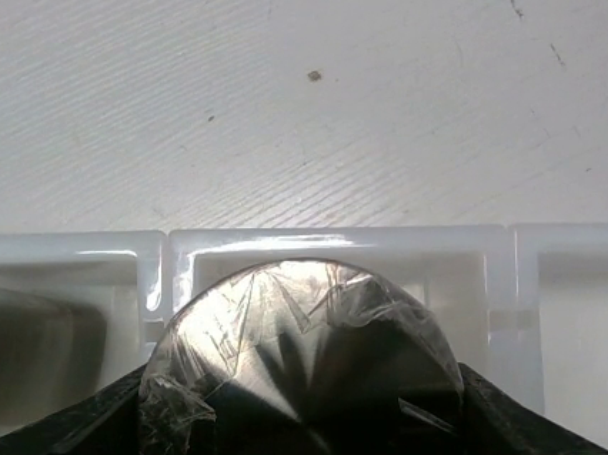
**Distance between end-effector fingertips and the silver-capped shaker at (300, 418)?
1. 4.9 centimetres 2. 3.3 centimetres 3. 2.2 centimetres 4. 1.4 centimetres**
1. 4.9 centimetres

